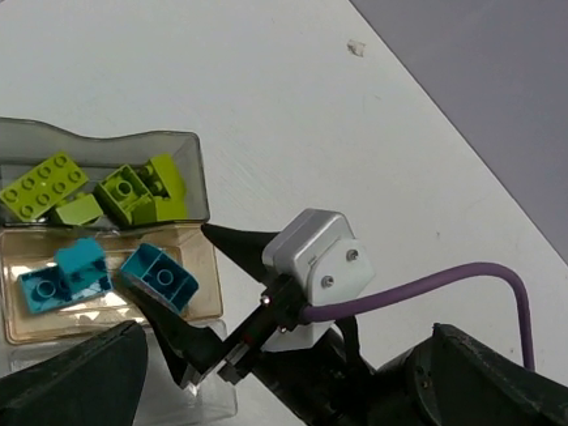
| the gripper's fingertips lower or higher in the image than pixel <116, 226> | Lower. |
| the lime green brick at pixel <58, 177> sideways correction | Left by 198 mm. |
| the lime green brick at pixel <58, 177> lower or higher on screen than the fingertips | Higher. |
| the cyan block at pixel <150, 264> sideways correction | Left by 123 mm. |
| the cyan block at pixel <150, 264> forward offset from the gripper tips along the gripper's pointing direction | 194 mm. |
